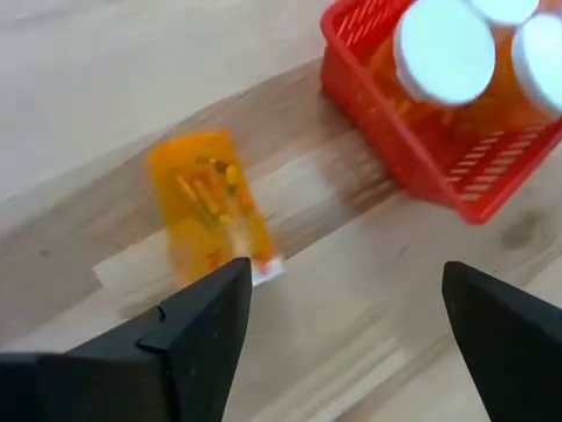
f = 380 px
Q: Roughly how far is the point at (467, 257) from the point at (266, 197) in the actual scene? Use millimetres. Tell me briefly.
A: About 128 millimeters apart.
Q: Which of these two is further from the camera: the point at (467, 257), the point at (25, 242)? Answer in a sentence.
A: The point at (467, 257) lies farther out.
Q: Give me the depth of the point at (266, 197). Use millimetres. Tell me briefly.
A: Looks like 200 millimeters.
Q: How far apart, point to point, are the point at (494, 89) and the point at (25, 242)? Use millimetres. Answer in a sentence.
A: It comes to 221 millimeters.
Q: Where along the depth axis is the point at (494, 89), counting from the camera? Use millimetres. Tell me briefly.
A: Depth: 163 millimeters.
